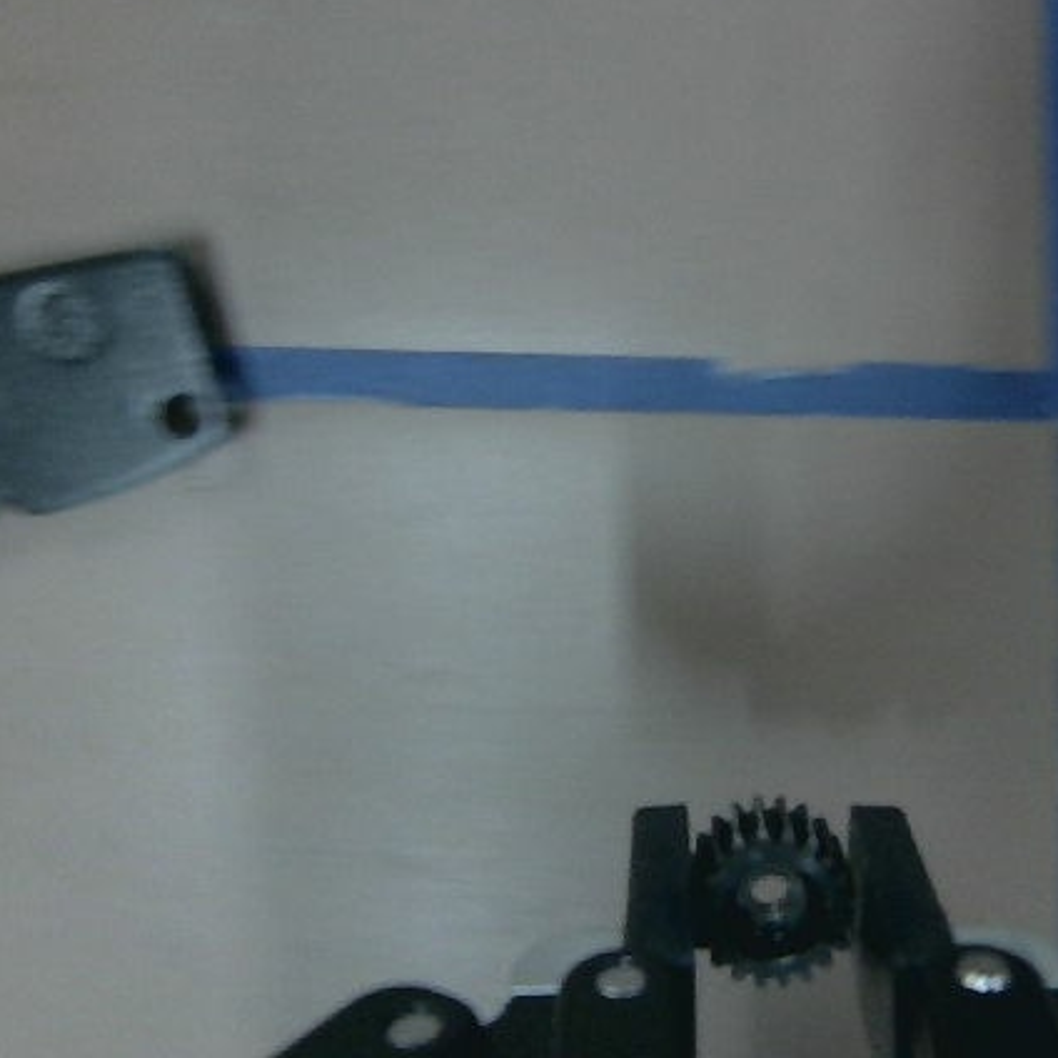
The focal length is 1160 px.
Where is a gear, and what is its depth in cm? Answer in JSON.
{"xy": [774, 889], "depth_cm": 13.7}
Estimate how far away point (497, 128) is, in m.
0.20
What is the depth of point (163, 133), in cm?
20.4
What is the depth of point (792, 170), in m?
0.20
